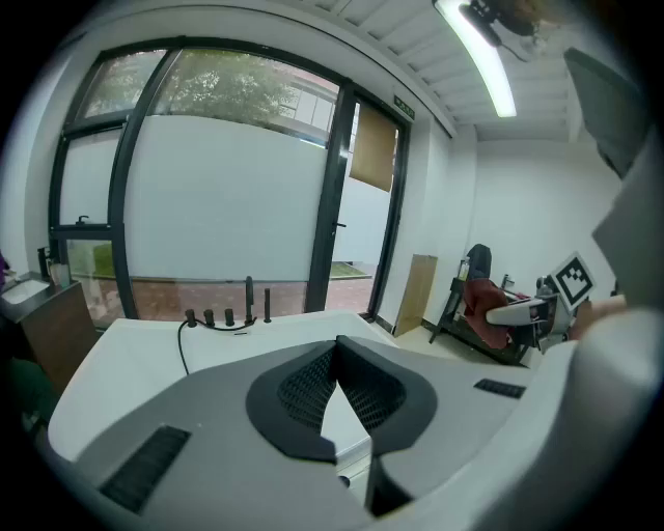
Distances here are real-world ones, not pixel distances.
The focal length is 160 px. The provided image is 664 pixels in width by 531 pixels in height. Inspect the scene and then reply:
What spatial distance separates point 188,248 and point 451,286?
7.931ft

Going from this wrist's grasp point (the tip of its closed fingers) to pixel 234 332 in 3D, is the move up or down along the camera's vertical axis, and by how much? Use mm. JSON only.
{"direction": "down", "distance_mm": 288}

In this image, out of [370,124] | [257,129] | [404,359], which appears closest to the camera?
[404,359]

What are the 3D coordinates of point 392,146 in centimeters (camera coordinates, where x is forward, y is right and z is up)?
(148.7, 67.1, 132.2)

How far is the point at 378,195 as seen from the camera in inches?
62.26

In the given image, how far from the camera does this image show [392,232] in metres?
1.744

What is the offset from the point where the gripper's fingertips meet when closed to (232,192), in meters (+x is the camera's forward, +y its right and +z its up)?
(0.813, -0.705, 0.539)

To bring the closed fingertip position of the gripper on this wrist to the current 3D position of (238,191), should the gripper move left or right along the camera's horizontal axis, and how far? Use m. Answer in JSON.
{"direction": "left", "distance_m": 0.674}

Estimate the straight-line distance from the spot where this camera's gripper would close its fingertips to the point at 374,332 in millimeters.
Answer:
855

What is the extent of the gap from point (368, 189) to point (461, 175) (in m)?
1.391

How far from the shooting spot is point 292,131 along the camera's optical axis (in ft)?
3.252

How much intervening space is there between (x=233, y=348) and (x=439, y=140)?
283.5cm

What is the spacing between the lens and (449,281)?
1749 mm

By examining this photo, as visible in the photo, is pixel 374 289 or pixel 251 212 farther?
pixel 374 289

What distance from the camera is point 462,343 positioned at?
1567 millimetres

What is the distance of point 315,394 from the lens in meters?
0.078

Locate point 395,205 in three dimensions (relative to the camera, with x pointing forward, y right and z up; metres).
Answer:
(1.693, 0.719, 0.658)

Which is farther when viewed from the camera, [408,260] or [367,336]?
[408,260]

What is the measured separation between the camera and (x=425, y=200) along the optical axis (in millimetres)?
1515

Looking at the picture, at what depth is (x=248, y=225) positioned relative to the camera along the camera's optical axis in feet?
3.422

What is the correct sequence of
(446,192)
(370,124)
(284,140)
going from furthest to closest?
(446,192) → (370,124) → (284,140)

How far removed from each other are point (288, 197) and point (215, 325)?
38.91 inches

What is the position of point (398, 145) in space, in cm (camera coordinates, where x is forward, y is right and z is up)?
(152.9, 77.2, 138.8)

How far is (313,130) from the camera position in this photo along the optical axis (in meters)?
1.071

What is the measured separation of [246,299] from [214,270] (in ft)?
1.672

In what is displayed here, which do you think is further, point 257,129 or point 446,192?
point 446,192

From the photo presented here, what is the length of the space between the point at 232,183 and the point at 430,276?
2.272 metres
